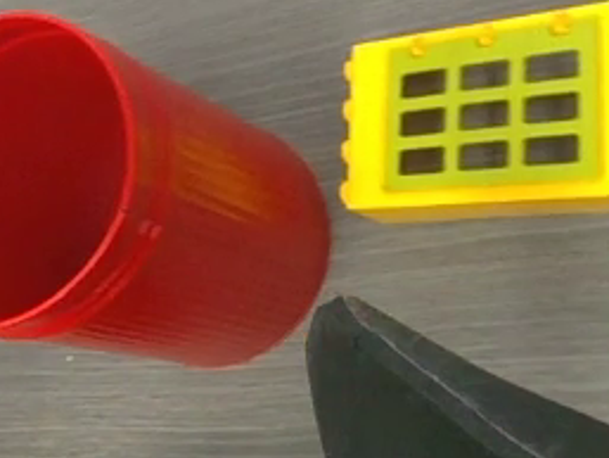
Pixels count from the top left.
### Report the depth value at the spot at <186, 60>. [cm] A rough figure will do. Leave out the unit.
47

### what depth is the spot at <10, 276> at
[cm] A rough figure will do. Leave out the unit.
38

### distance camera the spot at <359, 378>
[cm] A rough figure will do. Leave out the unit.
13

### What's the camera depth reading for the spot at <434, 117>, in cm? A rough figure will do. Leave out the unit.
38

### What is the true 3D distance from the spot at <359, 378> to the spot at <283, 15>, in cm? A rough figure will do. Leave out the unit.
34

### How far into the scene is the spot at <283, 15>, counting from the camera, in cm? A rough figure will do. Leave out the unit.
45

